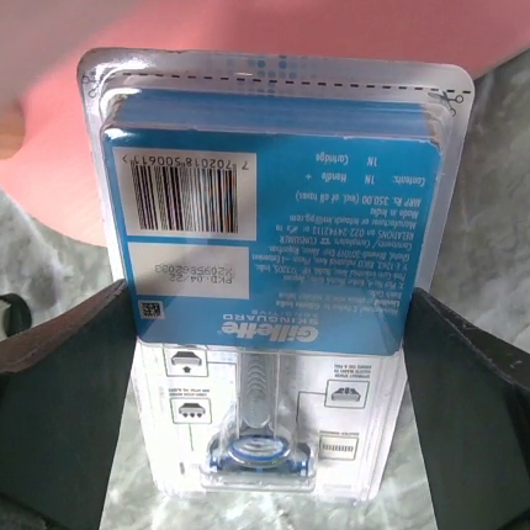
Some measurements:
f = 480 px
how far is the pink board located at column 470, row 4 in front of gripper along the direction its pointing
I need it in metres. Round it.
0.09
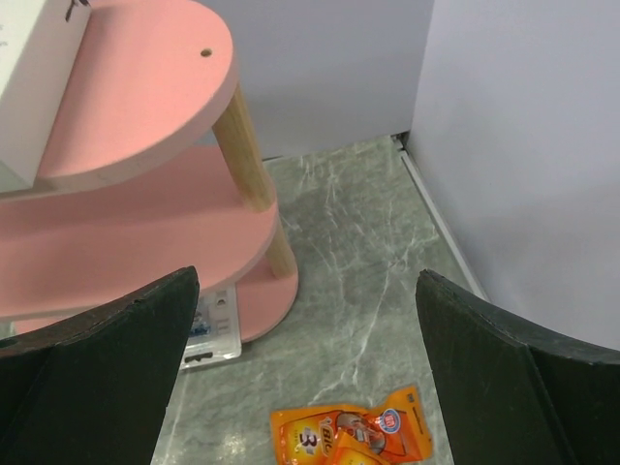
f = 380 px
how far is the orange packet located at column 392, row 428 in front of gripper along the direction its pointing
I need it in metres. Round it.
0.02
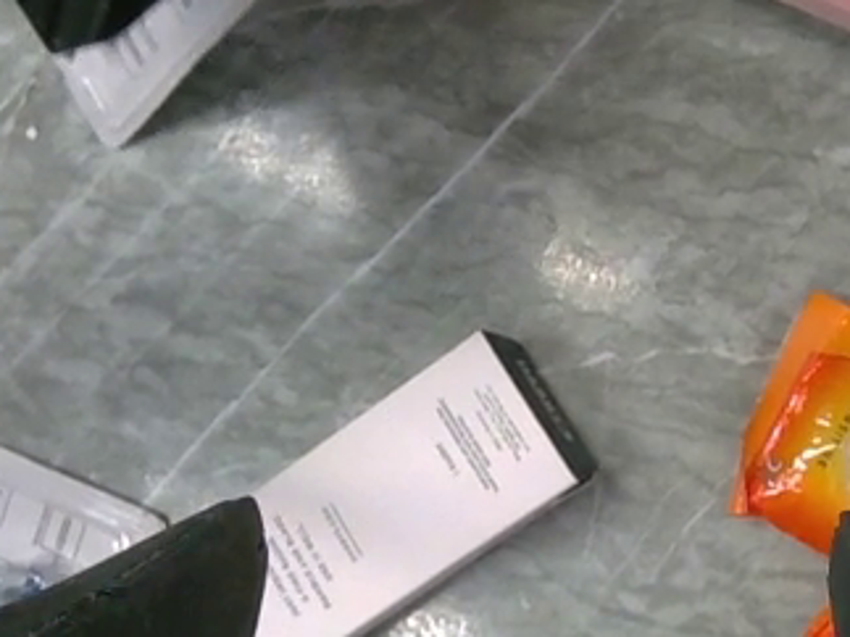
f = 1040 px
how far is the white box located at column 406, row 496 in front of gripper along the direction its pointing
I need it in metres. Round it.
0.10
